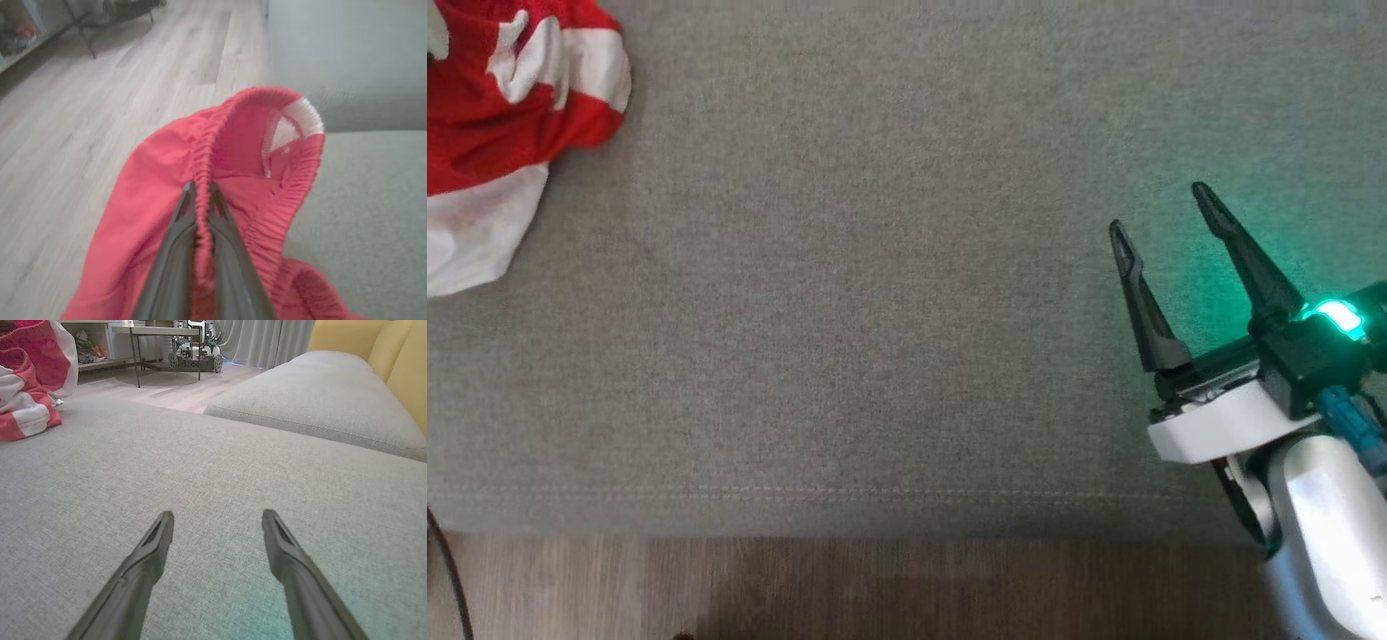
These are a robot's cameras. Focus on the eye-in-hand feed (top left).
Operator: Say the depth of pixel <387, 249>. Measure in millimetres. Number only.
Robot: 175
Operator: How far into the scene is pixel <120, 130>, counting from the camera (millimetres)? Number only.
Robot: 985
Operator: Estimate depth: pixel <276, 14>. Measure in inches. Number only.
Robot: 33.7
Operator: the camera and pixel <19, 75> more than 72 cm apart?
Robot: yep
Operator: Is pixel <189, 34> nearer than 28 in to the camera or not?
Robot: nope
